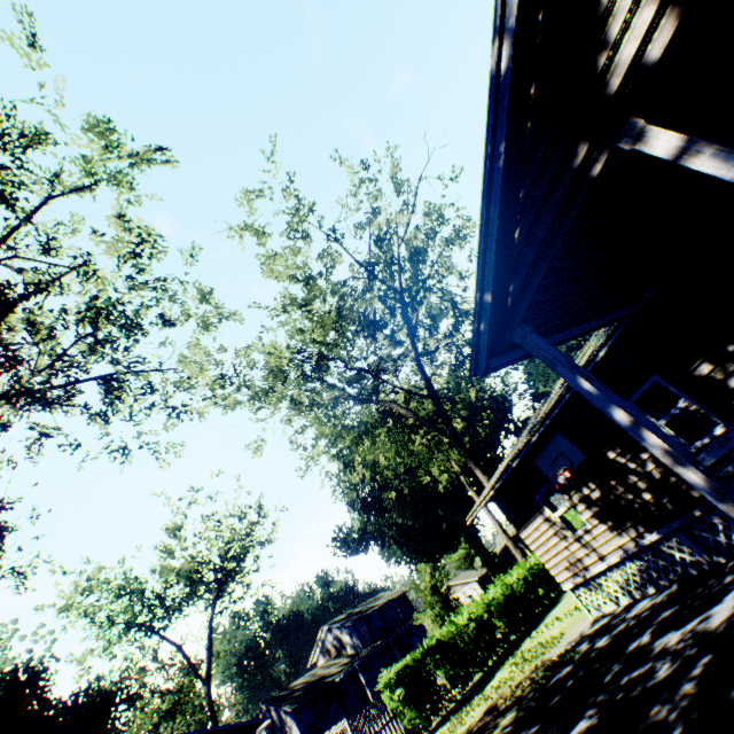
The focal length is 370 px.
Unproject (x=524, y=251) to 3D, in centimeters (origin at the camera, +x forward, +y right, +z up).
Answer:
(477, 205, 150)

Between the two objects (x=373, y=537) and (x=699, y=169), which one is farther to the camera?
(x=373, y=537)

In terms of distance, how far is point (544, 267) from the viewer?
4.60 m

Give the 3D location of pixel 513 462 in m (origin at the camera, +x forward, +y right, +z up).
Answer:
(11.21, 4.47, -2.93)

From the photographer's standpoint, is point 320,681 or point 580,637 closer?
point 580,637

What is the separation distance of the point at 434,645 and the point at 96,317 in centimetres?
1799

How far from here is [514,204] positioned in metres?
4.61

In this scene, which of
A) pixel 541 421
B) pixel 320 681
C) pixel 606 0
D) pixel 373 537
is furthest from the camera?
pixel 373 537

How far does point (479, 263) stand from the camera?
184 inches

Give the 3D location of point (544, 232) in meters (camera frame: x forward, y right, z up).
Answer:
(4.47, 2.16, 1.64)

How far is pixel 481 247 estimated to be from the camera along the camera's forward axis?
15.1ft

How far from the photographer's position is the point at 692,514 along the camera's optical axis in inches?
331

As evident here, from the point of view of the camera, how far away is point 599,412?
9742 mm

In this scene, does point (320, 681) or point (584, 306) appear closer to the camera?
point (584, 306)

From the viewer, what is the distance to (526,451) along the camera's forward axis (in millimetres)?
10789

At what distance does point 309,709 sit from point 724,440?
4660 cm

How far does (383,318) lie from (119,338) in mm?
12123

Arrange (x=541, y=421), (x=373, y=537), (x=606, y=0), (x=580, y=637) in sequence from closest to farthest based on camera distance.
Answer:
(x=606, y=0) → (x=541, y=421) → (x=580, y=637) → (x=373, y=537)

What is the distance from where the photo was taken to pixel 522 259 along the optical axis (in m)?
4.83

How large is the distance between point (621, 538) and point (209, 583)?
4924 cm

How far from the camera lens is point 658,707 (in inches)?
203

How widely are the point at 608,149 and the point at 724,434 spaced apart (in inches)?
138

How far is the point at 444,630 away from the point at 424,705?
10.8 feet
